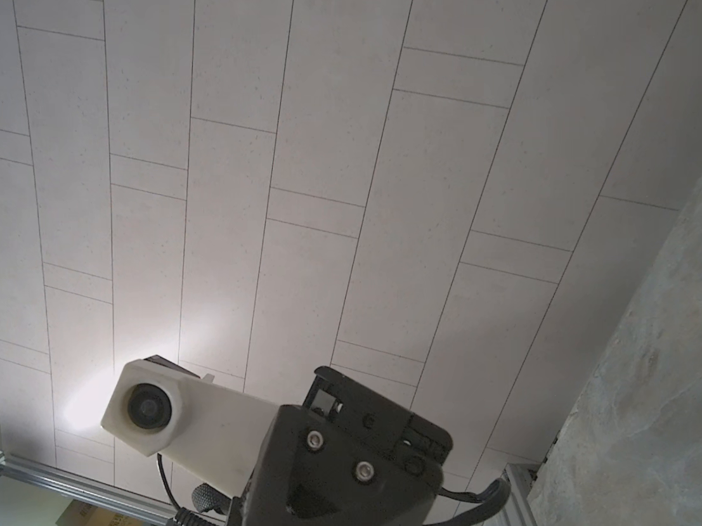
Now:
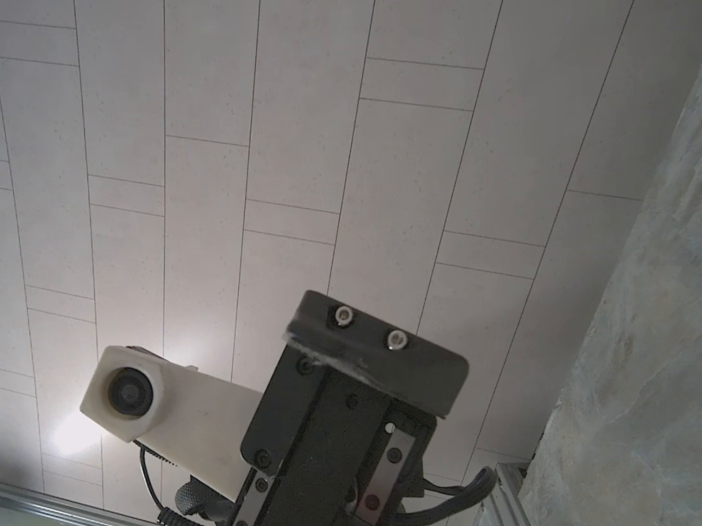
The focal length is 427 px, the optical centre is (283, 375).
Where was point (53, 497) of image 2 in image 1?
[65, 472]
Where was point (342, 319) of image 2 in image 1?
moved
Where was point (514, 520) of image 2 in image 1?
[522, 522]
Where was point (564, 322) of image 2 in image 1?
[584, 329]
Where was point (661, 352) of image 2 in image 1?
[686, 372]
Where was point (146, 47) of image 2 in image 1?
[175, 25]
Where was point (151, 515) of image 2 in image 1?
[161, 494]
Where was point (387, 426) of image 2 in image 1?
moved
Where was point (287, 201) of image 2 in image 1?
[312, 191]
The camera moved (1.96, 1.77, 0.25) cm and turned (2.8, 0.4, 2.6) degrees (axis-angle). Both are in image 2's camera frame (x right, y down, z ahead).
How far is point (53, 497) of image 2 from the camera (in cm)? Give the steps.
Match in image 1: (65, 472)
Lens distortion: small, but non-square pixels can throw off triangulation
Depth ≈ 87.6 cm
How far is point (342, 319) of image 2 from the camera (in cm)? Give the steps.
Match in image 1: it moved, so can't triangulate
Depth ≈ 14.7 cm
